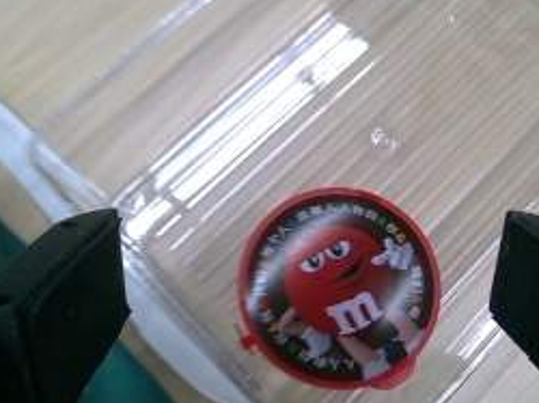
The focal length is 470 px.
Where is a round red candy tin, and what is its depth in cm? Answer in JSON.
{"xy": [337, 281], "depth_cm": 14.3}
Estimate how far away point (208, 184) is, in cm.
24.0
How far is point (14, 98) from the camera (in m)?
0.253
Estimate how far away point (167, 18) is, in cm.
26.2
